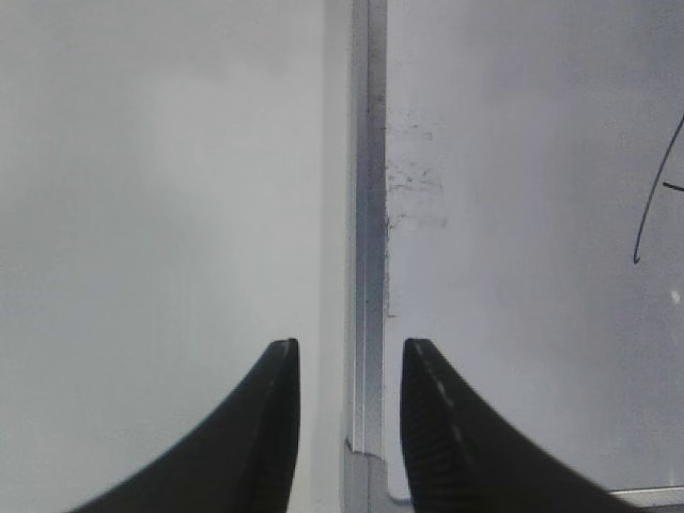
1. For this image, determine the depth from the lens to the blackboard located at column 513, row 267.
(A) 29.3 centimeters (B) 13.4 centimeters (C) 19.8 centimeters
(A)
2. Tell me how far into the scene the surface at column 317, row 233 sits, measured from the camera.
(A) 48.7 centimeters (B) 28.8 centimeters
(B)
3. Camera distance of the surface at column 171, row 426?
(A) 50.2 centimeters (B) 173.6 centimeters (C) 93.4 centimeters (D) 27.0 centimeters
(D)
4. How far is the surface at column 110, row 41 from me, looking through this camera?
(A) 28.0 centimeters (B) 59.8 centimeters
(A)
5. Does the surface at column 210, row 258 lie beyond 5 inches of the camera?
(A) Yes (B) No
(A)
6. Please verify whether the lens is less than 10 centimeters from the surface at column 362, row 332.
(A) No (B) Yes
(A)
